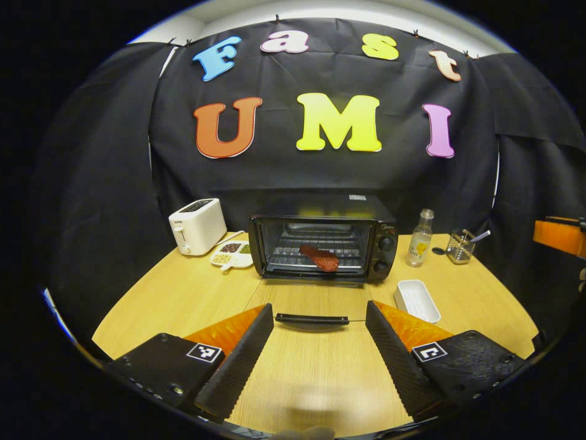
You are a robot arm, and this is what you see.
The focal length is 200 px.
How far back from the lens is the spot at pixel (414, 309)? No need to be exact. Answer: 13 inches
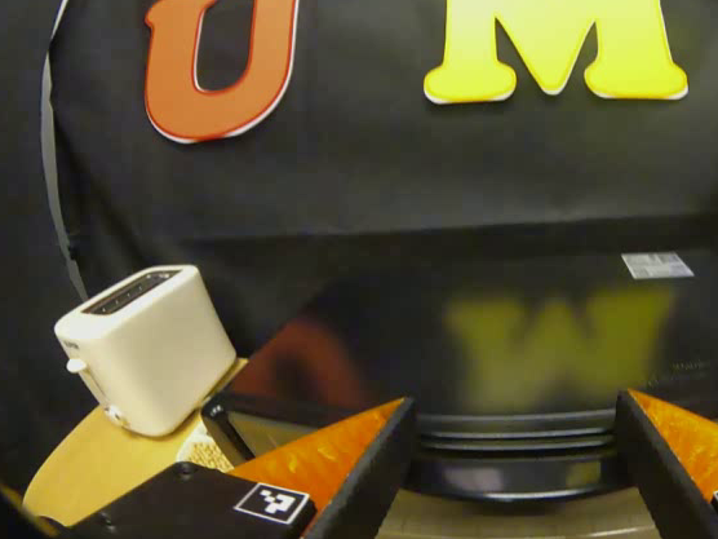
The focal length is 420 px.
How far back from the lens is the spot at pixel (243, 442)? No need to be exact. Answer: 8 inches
